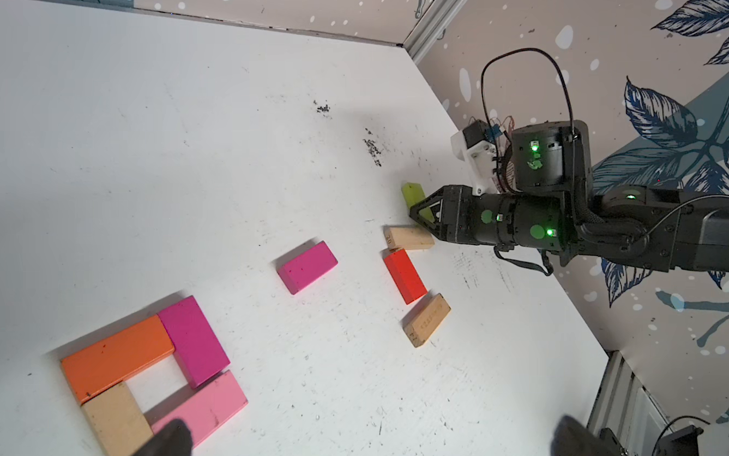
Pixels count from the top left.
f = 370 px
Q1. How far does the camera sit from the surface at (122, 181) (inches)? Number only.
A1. 12.7

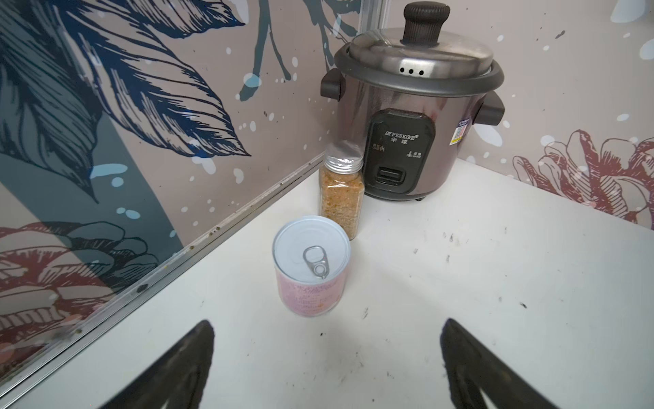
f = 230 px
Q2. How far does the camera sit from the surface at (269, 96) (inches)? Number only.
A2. 13.9

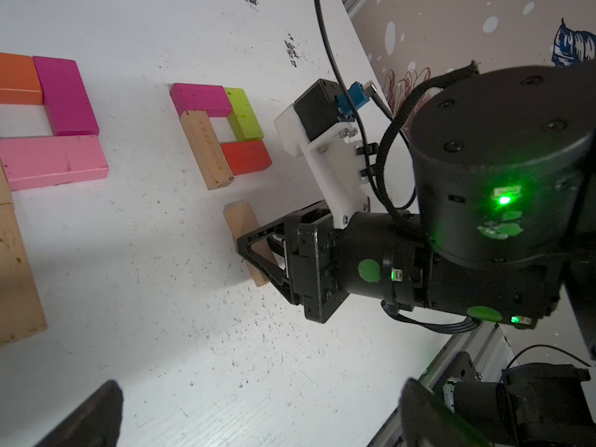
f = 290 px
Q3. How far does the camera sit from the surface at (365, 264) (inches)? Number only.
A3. 7.7

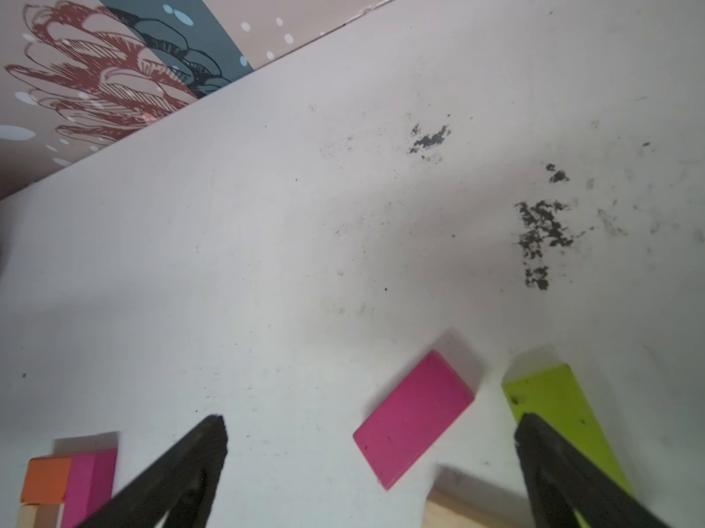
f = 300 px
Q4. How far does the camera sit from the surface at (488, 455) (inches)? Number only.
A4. 5.5

